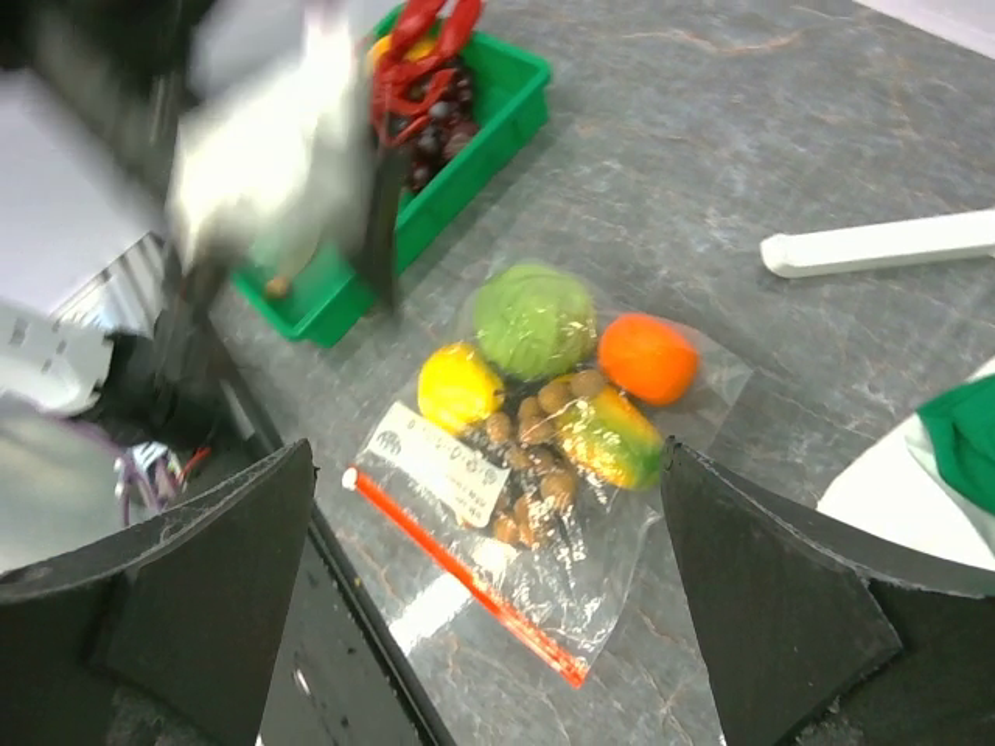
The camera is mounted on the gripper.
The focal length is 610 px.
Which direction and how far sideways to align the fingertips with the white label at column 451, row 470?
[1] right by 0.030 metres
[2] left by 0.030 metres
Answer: 2
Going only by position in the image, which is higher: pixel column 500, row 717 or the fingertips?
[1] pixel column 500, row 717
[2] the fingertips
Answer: 2
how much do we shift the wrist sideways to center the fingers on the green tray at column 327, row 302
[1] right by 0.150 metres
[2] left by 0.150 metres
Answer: 2
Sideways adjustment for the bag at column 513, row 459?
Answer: right by 0.017 metres
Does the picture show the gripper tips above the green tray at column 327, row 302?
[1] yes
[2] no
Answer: 2
